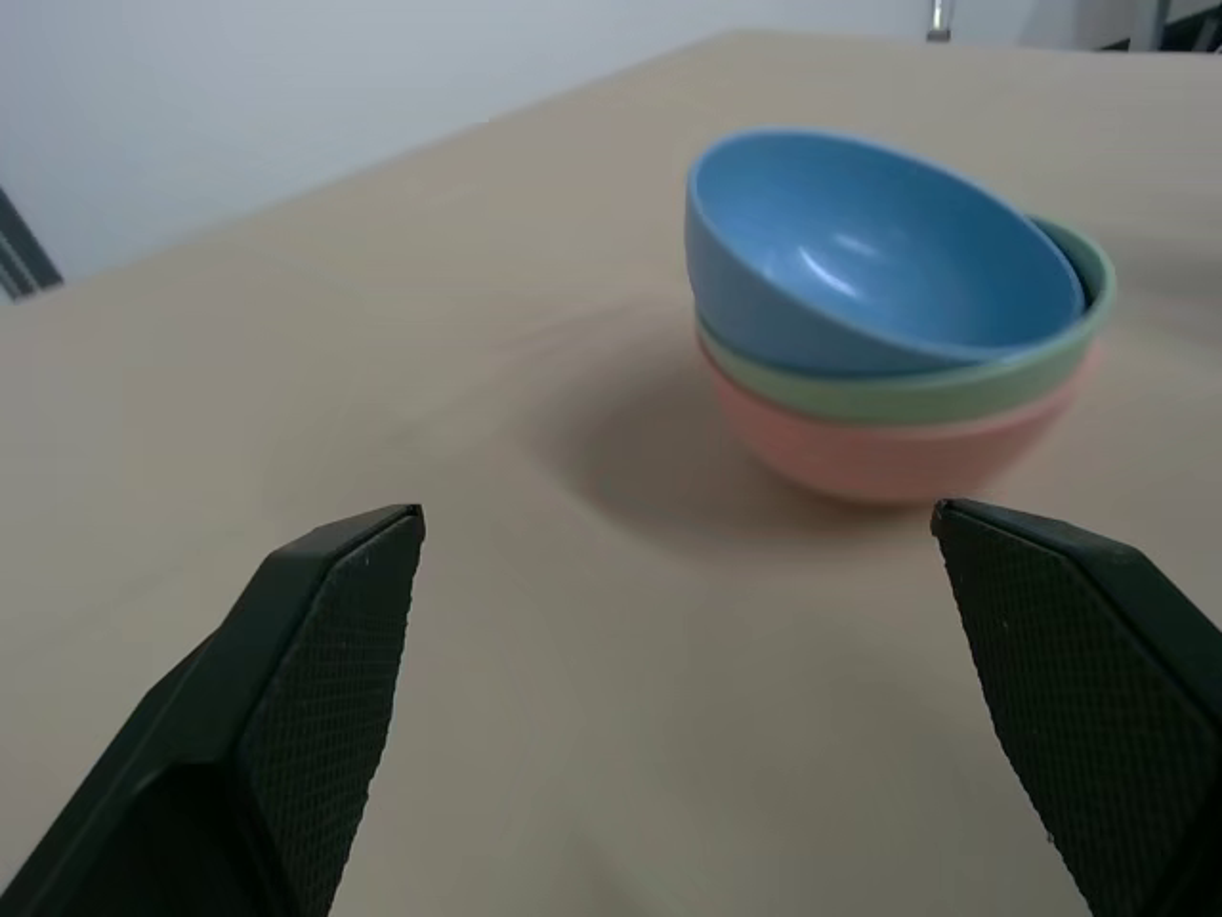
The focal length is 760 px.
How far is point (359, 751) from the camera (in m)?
0.08
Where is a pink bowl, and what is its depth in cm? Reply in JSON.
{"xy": [898, 467], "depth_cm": 22.6}
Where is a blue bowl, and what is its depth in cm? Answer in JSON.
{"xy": [846, 256], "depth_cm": 28.9}
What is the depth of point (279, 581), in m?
0.07
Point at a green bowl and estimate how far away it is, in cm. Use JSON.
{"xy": [986, 390], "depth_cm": 20.2}
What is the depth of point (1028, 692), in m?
0.08
